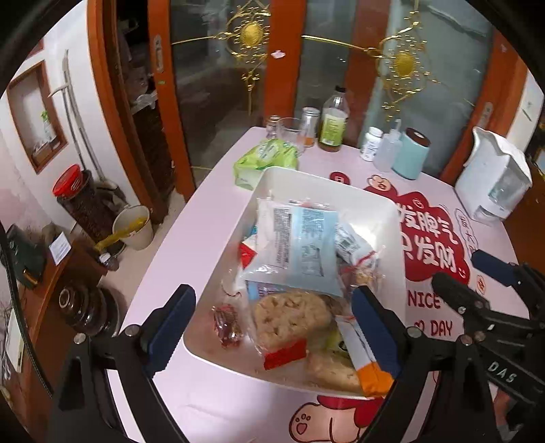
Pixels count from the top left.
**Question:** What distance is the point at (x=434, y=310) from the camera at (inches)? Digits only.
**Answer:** 11.4

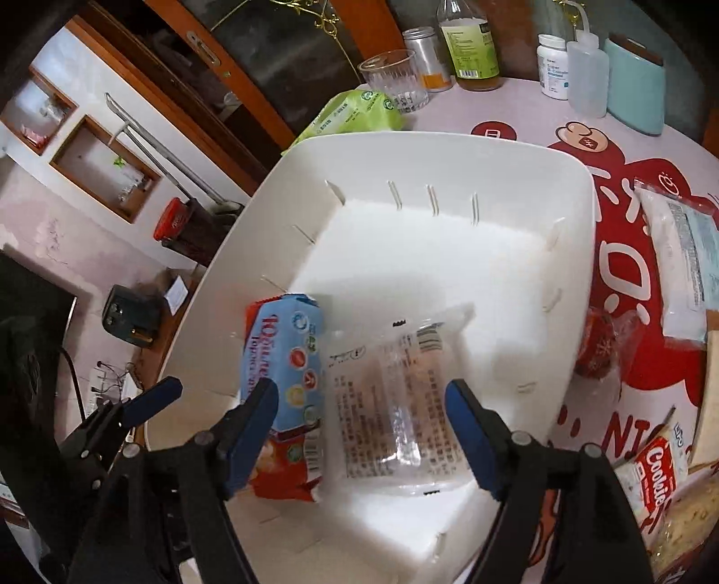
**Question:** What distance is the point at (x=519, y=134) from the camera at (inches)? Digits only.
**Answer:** 9.1

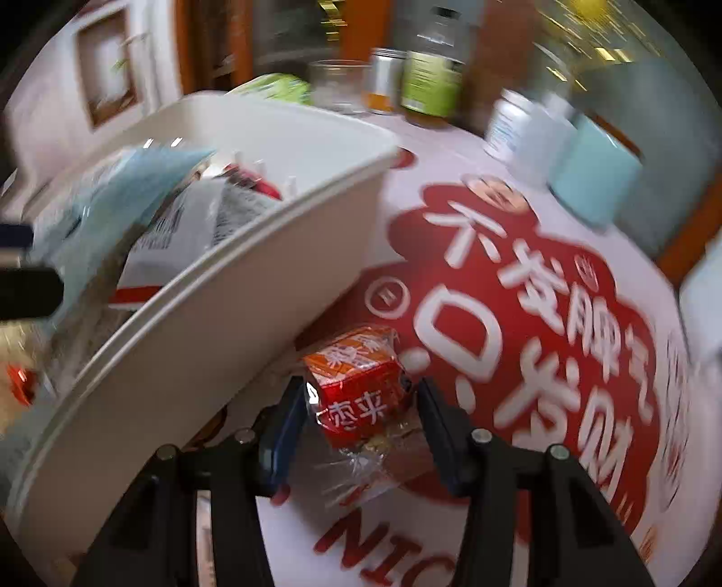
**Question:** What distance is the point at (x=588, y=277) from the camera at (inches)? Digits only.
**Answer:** 8.0

